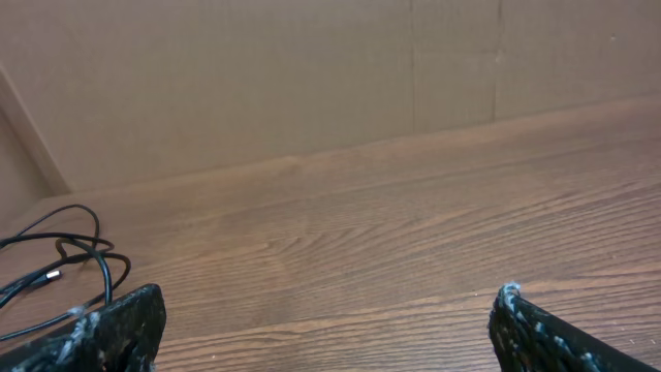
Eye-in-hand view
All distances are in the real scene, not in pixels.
The distance separating pixel (171,123) and pixel (568,56) is roughly 70.2cm.
The nearer to the camera, of pixel (578,260) and pixel (568,56), is pixel (578,260).
Measured from the camera, pixel (192,120) is 59.1cm away.
